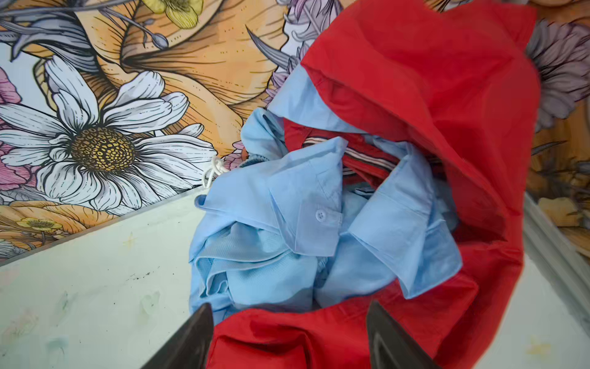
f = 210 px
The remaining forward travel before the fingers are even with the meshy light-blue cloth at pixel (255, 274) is 0.098 m.
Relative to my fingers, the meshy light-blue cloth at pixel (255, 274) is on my left.
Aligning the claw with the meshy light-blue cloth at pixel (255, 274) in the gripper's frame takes 0.034 m left and 0.081 m down.
